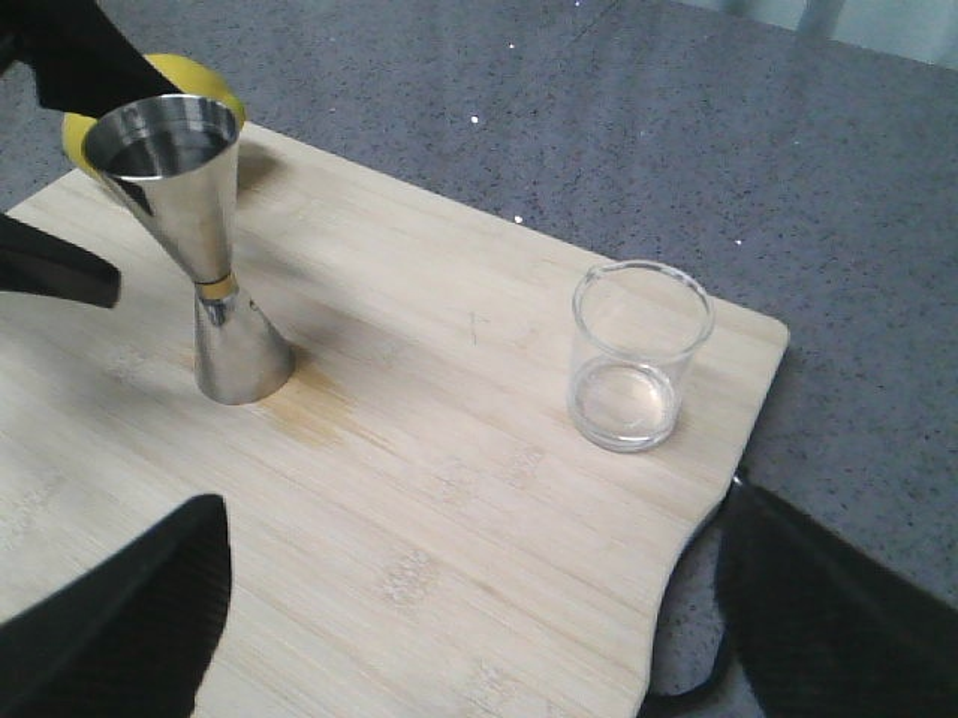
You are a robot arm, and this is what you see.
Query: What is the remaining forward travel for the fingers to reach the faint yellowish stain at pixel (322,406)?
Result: About 0.177 m.
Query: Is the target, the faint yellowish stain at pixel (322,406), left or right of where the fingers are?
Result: Left.
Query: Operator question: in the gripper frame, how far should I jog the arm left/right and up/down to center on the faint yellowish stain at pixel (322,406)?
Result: Left: 0.065 m / down: 0.060 m.
